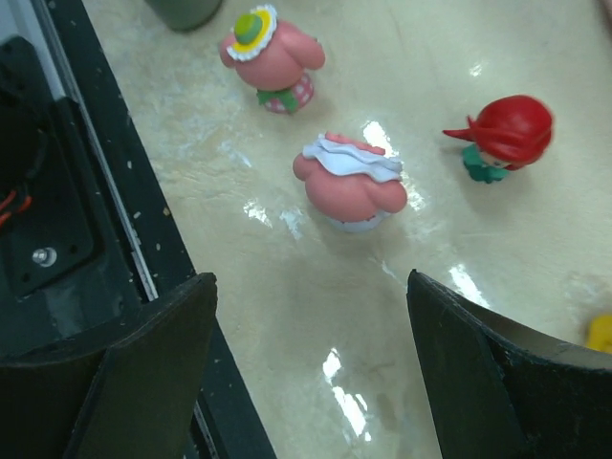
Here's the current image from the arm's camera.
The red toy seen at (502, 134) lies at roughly 6.4 in from the camera.
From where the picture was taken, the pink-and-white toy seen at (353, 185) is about 6.6 in away.
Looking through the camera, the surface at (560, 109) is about 8.1 in away.
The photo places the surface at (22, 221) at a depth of 10.2 in.
